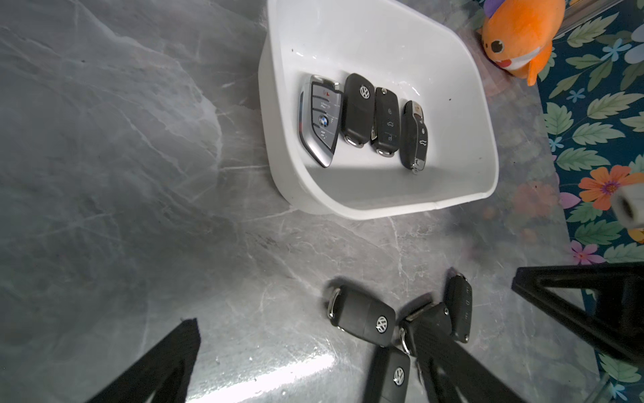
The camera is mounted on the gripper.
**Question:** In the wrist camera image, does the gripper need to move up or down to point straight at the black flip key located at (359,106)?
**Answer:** Up

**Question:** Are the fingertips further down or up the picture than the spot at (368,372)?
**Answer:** Up

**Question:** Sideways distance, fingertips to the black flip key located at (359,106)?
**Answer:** Right: 4.5 cm

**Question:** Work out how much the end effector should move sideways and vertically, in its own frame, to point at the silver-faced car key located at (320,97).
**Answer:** Right: 0.8 cm; up: 7.7 cm

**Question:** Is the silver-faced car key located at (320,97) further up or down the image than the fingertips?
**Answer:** Up

